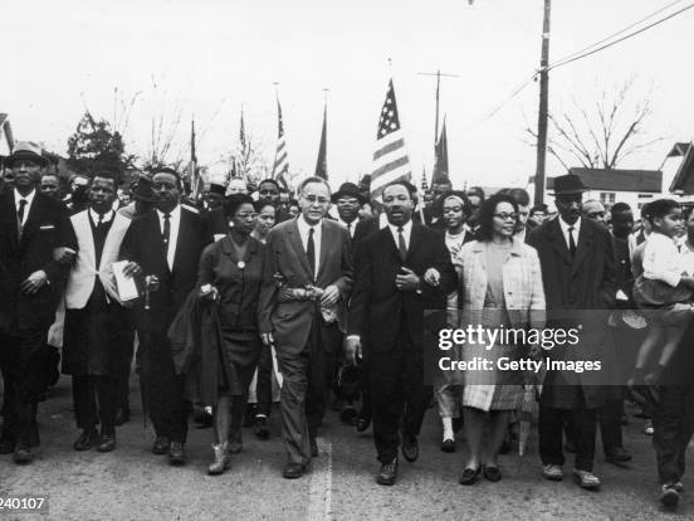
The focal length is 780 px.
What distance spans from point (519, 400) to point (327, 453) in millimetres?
1638

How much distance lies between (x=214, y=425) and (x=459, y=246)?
9.53 feet

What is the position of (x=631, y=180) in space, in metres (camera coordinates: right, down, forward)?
(27.05, -7.58, 73.43)

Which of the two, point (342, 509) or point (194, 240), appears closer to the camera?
point (342, 509)

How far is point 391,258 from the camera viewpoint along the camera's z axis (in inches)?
228

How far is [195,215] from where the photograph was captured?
6297 mm

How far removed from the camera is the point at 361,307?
5753 mm

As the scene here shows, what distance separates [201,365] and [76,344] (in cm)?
127

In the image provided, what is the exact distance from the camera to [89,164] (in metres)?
32.8

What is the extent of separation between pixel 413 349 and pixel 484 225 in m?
1.06

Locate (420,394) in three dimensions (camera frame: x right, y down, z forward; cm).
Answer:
(55, 101, 584)

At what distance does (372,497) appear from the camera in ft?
17.1

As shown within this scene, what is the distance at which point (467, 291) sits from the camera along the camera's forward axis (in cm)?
579

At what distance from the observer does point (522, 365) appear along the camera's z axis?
568cm

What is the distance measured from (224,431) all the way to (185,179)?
16.0 metres

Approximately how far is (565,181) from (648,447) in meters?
2.48

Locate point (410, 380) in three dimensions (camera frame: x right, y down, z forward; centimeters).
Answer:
(47, 89, 576)

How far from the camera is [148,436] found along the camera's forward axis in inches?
263

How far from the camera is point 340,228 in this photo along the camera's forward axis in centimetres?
614

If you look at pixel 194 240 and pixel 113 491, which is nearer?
pixel 113 491
